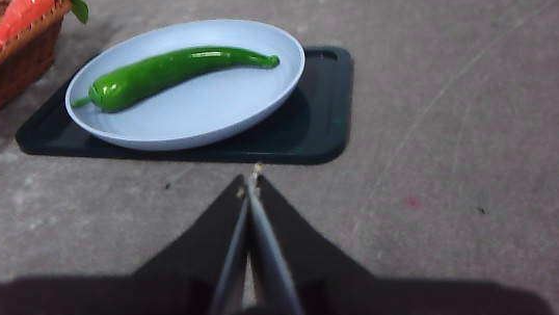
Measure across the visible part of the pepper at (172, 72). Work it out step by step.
Real size ≈ 15.6 cm
Opposite edges: (75, 100), (252, 50)
Size in pixels = √((252 - 75)² + (100 - 50)²) = 184 px
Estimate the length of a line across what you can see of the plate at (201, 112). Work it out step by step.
Real size ≈ 19.0 cm
Opposite edges: (67, 109), (303, 62)
Size in pixels = √((303 - 67)² + (109 - 62)²) = 241 px
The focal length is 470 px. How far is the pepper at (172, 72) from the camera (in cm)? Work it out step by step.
Depth = focal length · real size / size in pixels = 470 · 15.6 / 184 = 39.8 cm
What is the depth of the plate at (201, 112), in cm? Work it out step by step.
Depth = focal length · real size / size in pixels = 470 · 19.0 / 241 = 37.1 cm
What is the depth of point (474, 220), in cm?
26.2
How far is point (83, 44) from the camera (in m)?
0.55
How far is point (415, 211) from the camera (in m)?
0.27
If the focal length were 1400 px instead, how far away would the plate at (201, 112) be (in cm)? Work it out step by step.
Depth = focal length · real size / size in pixels = 1400 · 19.0 / 241 = 110.4 cm
